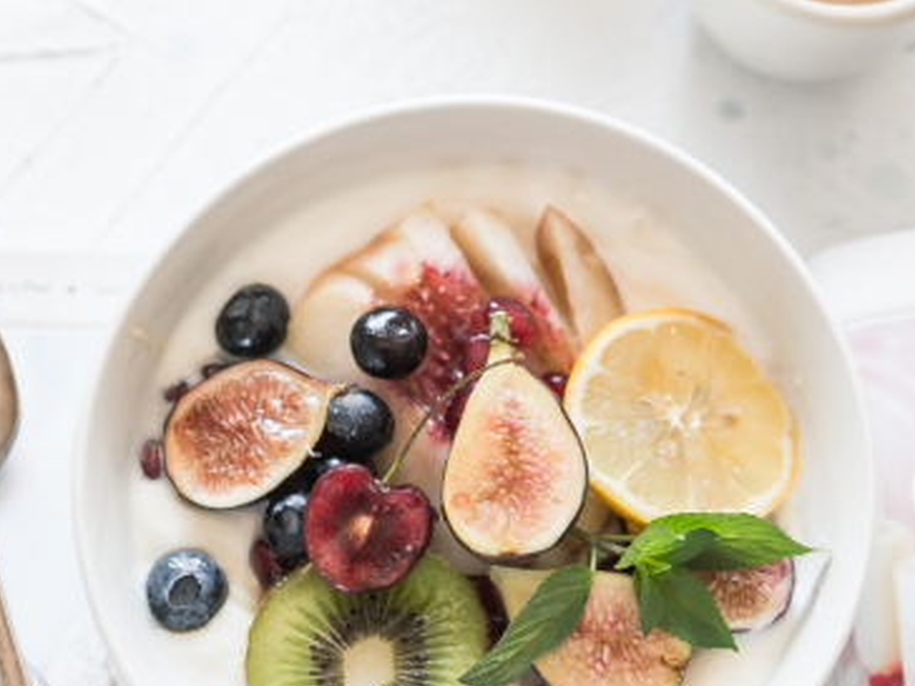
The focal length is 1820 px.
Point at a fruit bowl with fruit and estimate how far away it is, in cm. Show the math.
Position in the image: (473, 493)
Edge pixels: (96, 606), (850, 380)
Span in pixels = sqrt((850 - 96)^2 + (606 - 380)^2) = 787 px
Physical span ≈ 16.5 cm
Depth = focal length * physical span / span in pixels = 1820 * 16.5 / 787 = 38.2 cm
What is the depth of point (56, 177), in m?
0.440
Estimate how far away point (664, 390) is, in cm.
38.6
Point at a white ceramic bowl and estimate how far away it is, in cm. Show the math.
Position in the image: (436, 152)
Edge pixels: (111, 642), (820, 302)
Span in pixels = sqrt((820 - 111)^2 + (642 - 302)^2) = 786 px
Physical span ≈ 16.5 cm
Depth = focal length * physical span / span in pixels = 1820 * 16.5 / 786 = 38.2 cm
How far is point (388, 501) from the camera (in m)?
0.372
